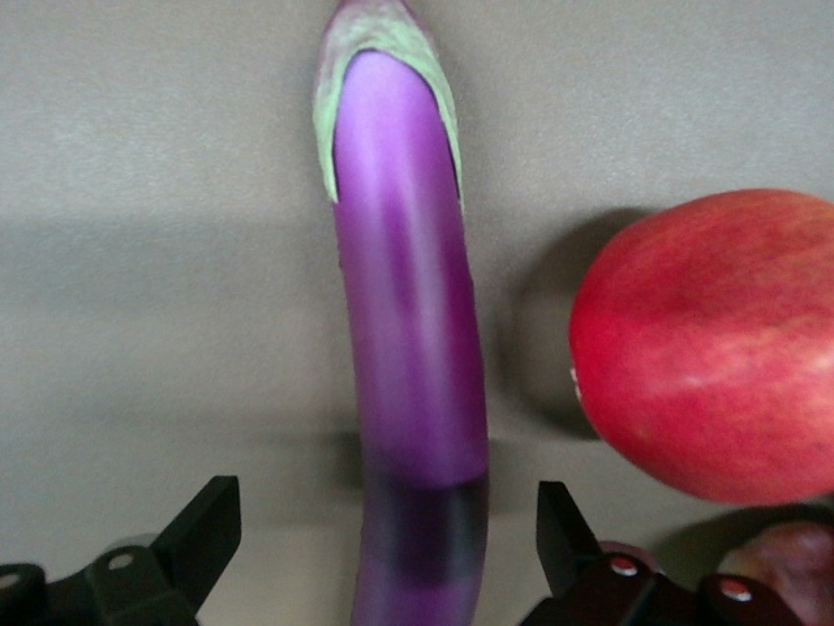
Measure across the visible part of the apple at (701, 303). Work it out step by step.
True size ≈ 6.9 cm
Endpoints: (701, 197), (701, 497)
Size in the image = 497 - 197 = 300 px
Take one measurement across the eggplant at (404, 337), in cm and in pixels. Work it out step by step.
True size ≈ 3.4 cm
Endpoints: (352, 340), (477, 334)
Size in the image = √((477 - 352)² + (340 - 334)²) = 125 px
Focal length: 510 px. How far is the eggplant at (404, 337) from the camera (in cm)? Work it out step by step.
Depth = focal length · true size / size in the image = 510 · 3.4 / 125 = 13.9 cm
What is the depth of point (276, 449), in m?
0.176
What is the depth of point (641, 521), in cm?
18.1
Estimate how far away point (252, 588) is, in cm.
18.9
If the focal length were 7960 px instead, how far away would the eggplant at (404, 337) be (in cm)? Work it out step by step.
Depth = focal length · true size / size in the image = 7960 · 3.4 / 125 = 216.5 cm
